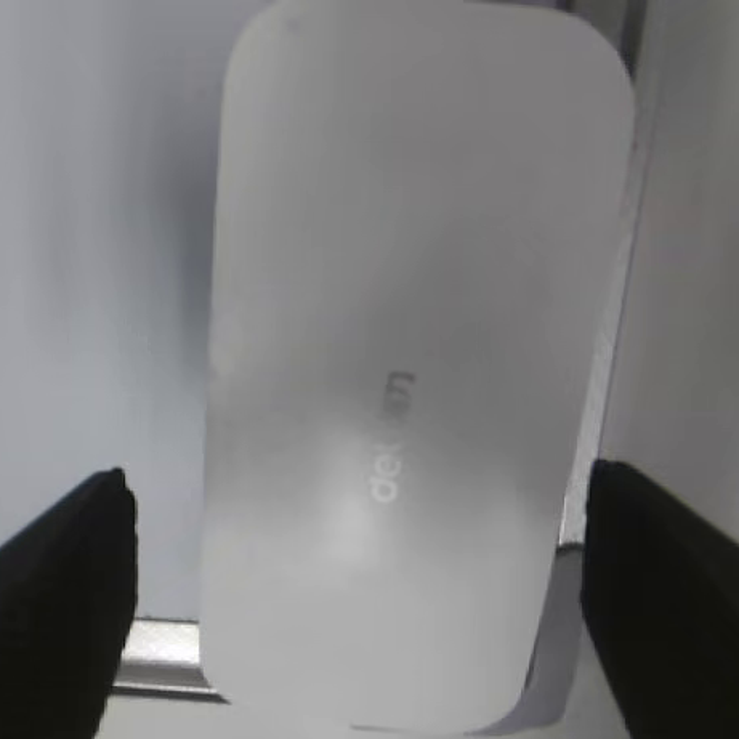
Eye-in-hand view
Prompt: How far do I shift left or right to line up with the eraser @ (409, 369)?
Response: 1.0 cm to the right

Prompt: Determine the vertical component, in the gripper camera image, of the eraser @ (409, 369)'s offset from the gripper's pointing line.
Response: 1.5 cm up

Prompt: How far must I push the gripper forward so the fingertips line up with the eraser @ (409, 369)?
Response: 2.2 cm

